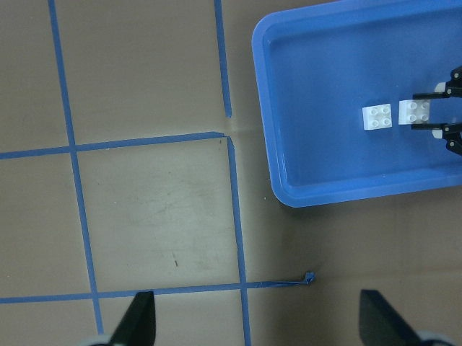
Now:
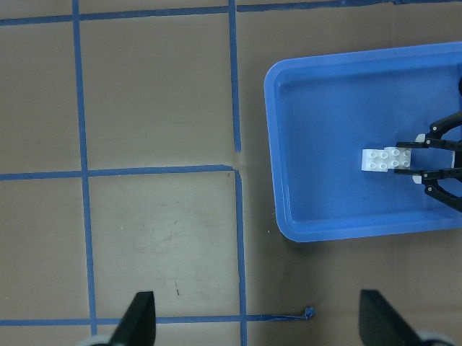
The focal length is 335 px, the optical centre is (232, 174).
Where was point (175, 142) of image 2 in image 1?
[163, 110]
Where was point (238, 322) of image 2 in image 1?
[238, 290]
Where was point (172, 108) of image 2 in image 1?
[156, 74]
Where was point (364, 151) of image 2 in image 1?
[364, 108]
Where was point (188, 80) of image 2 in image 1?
[171, 43]
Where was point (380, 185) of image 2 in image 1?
[381, 144]
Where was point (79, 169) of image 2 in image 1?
[67, 144]
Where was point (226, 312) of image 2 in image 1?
[225, 281]
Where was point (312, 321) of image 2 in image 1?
[313, 285]
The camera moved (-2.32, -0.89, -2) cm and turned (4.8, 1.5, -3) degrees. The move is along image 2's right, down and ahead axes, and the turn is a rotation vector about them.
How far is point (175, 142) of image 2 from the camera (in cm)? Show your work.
In image 1: (163, 110)
Lens distortion: small
Without the rotation = (163, 110) rotated by (-4.8, -1.5, 3) degrees = (157, 135)
Disparity in x = 157 - 175 = -18 px
Pixels from centre = 157 - 232 = -75 px
Depth = (focal length × move right - pixels from centre × move ahead) / disparity = (335 × (-2.32) - (-75) × (-2)) / (-18) = (-777.2 - 150) / (-18) = -927.2 / (-18) = 51.5 cm
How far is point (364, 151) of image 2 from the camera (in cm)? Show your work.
In image 1: (364, 108)
Lens distortion: small
Without the rotation = (364, 108) rotated by (-4.8, -1.5, 3) degrees = (355, 144)
Disparity in x = 355 - 364 = -9 px, too small to triangulate
Depth by eye ≈ 49.6 cm
